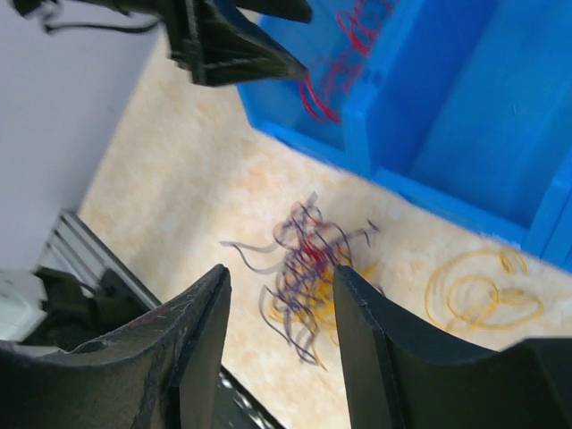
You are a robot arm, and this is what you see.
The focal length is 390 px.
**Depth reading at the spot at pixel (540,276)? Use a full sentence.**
The depth of the spot at pixel (540,276) is 29.6 centimetres.

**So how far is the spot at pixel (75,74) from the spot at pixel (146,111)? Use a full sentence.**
From the spot at pixel (75,74) to the spot at pixel (146,111) it is 13.7 centimetres.

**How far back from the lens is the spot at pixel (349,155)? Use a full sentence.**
Along the camera's viewing axis, the spot at pixel (349,155) is 33.2 centimetres out.

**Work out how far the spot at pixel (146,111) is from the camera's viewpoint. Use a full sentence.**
The distance between the lens and the spot at pixel (146,111) is 65.9 centimetres.

